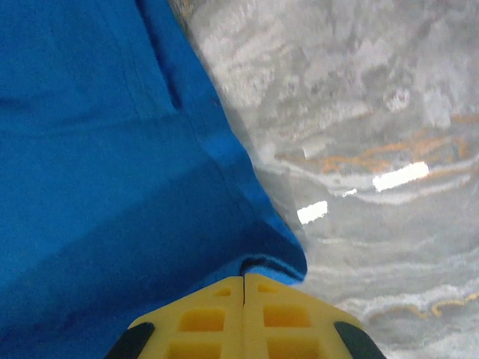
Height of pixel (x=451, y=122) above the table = 0.0 centimetres
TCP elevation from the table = 6.3 centimetres
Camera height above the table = 13.0 centimetres
